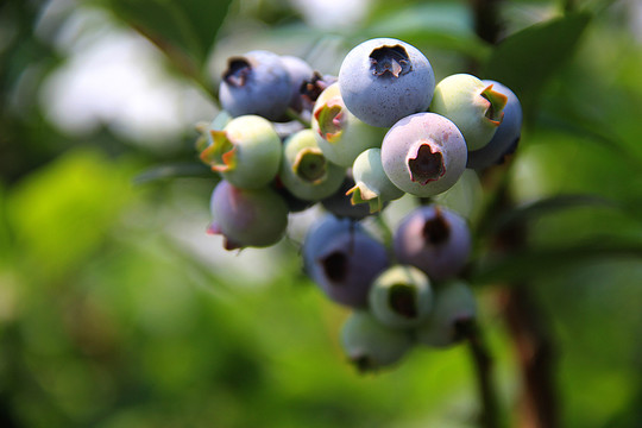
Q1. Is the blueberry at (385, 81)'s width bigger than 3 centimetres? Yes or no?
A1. no

